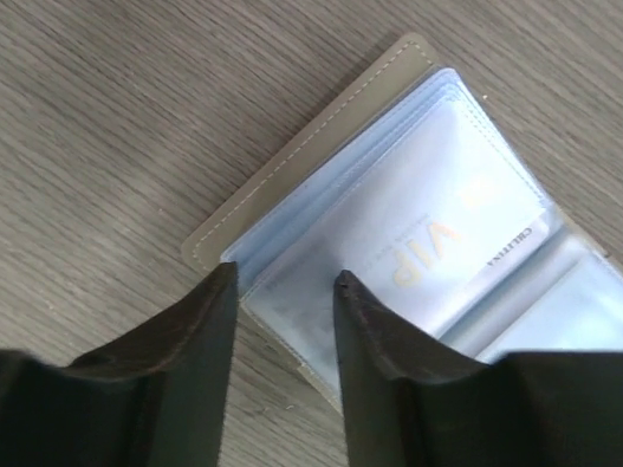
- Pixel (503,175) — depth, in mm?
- 155 millimeters
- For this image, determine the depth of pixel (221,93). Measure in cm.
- 14.8 centimeters
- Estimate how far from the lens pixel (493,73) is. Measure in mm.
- 156 millimeters
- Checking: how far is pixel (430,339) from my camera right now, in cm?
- 9.1 centimeters
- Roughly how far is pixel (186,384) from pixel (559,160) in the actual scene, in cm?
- 14.4 centimeters
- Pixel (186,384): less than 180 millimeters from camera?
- Yep
